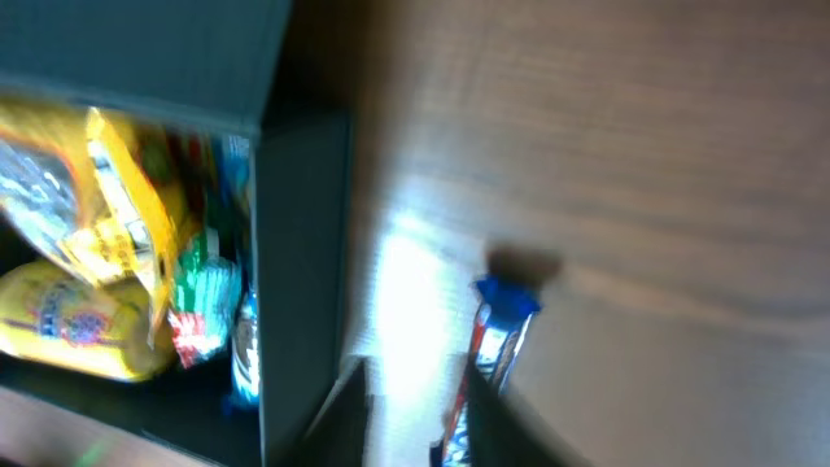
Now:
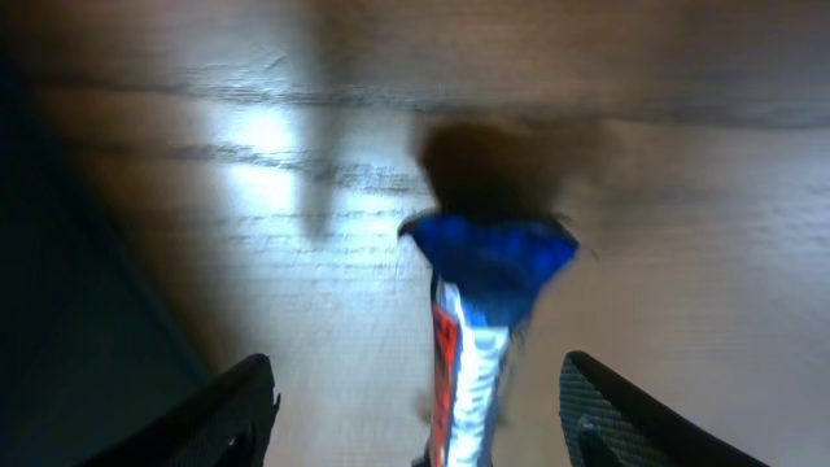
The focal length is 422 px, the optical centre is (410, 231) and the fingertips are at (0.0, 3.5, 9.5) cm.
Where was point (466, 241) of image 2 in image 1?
[496, 293]
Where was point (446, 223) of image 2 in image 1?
[490, 284]
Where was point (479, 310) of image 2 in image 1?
[496, 321]
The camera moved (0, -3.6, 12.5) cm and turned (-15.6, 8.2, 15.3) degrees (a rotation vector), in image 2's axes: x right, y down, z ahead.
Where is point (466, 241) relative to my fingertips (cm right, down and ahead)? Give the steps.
Match in image 1: (496, 293)
Lens distortion: small
Without the rotation = (496, 293) rotated by (15.6, -8.2, -15.3) degrees = (433, 162)
Disparity in y = 162 - 241 = -79 px
Pixels from centre = 162 - 231 = -69 px
Depth = (focal length * move down - pixels from centre * move ahead) / disparity = (422 * (-3.6) - (-69) * 12.5) / (-79) = (-1519.2 - (-862.5)) / (-79) = -656.7 / (-79) = 8.3 cm
Right of the camera = (x - centre x) * depth / focal length = (466 - 410) * 8.3 / 422 = 1.1 cm
Down from the camera = (y - centre y) * depth / focal length = (241 - 231) * 8.3 / 422 = 0.2 cm
From the fingertips = (right, down, depth) - fingertips = (1.1, 0.2, 8.3) - (0.0, 3.5, 9.5) = (1.1, -3.3, -1.2) cm
Between the fingers? no
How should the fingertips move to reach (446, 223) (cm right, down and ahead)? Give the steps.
Match in image 1: (490, 284)
Lens distortion: small
Without the rotation = (490, 284) rotated by (15.6, -8.2, -15.3) degrees = (425, 155)
Disparity in y = 155 - 223 = -68 px
Pixels from centre = 155 - 231 = -76 px
Depth = (focal length * move down - pixels from centre * move ahead) / disparity = (422 * (-3.6) - (-76) * 12.5) / (-68) = (-1519.2 - (-950)) / (-68) = -569.2 / (-68) = 8.4 cm
Right of the camera = (x - centre x) * depth / focal length = (446 - 410) * 8.4 / 422 = 0.7 cm
Down from the camera = (y - centre y) * depth / focal length = (223 - 231) * 8.4 / 422 = -0.2 cm
From the fingertips = (right, down, depth) - fingertips = (0.7, -0.2, 8.4) - (0.0, 3.5, 9.5) = (0.7, -3.7, -1.1) cm
Between the fingers? no
